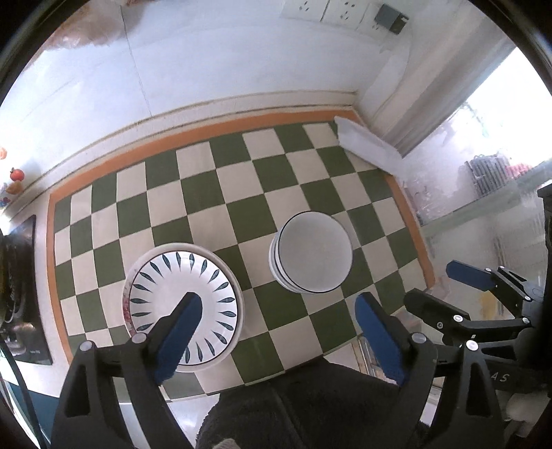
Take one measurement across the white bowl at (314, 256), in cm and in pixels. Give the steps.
Real size ≈ 11.2 cm
Edge pixels: (311, 211), (311, 293)
Apparent size = 293 - 211 = 82 px
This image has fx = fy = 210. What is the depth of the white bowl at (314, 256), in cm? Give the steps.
Depth = focal length * real size / apparent size = 210 * 11.2 / 82 = 28.7 cm
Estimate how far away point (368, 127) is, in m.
0.555
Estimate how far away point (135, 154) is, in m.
0.402
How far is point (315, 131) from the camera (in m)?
0.482
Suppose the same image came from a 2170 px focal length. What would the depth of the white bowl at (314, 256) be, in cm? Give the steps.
Depth = focal length * real size / apparent size = 2170 * 11.2 / 82 = 296.4 cm
